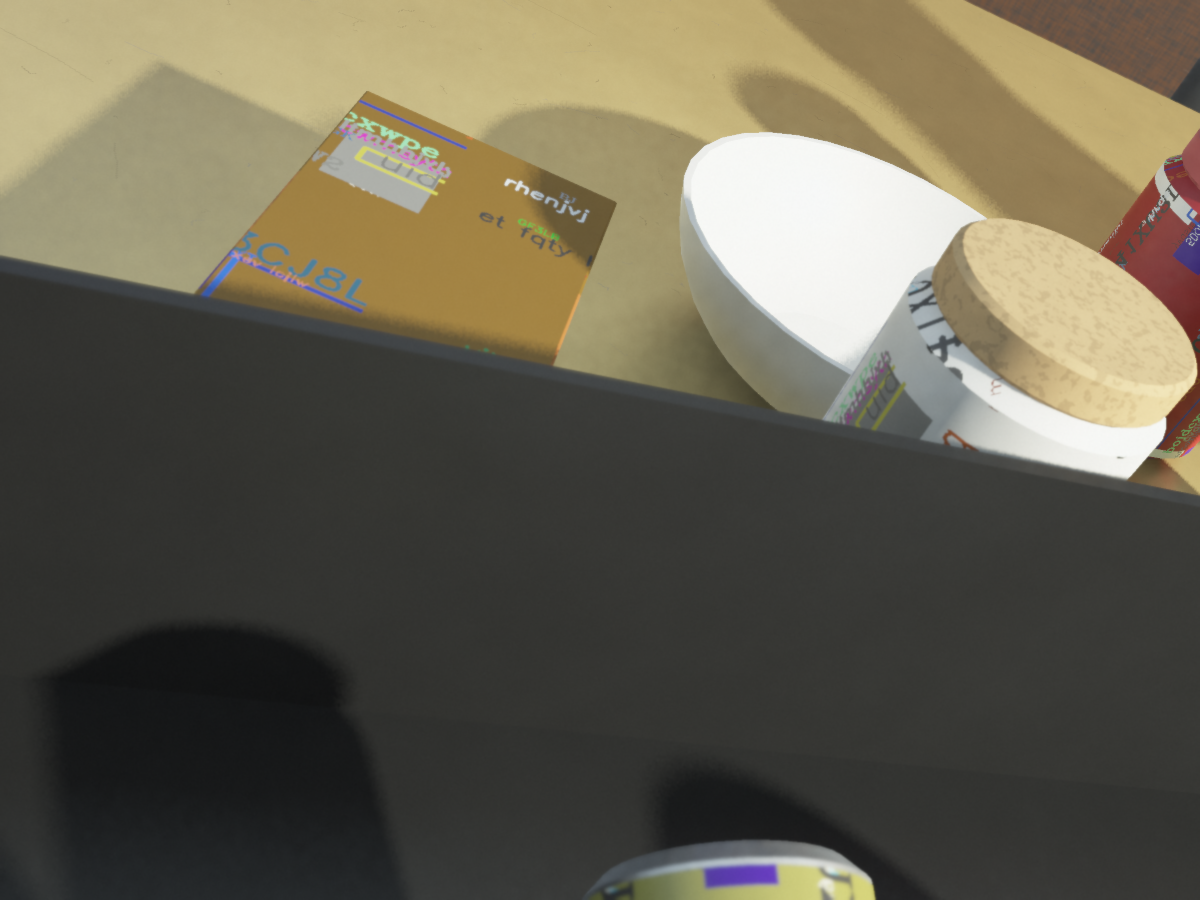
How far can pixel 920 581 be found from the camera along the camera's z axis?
33.4cm

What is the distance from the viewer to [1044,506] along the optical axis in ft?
1.050

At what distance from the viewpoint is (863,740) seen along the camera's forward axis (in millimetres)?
382

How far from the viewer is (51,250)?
0.425 metres

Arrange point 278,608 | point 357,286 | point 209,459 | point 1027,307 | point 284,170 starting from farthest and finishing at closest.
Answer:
point 284,170
point 357,286
point 1027,307
point 278,608
point 209,459

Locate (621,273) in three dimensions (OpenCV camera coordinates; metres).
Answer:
(0.009, -0.072, 0.541)

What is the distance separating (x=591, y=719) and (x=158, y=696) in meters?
0.111

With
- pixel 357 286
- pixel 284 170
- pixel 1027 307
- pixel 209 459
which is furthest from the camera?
pixel 284 170

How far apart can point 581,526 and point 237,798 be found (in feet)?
0.335

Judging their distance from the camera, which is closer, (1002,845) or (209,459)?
(209,459)

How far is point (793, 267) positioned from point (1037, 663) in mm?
250

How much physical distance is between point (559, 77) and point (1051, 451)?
0.388 m

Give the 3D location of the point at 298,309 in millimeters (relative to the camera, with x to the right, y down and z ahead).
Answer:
(-80, -37, 353)

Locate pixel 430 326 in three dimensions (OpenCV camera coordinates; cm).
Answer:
(-4.7, -3.4, 36.9)

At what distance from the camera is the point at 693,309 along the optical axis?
54.1 centimetres

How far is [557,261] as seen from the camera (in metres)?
0.417

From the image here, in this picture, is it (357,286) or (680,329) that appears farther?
(680,329)

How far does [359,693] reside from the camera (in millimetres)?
333

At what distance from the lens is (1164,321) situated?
1.188 ft

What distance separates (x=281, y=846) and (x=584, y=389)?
128mm

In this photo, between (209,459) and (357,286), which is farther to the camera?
(357,286)

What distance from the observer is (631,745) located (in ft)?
1.187

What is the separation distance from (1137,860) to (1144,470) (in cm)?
22.7
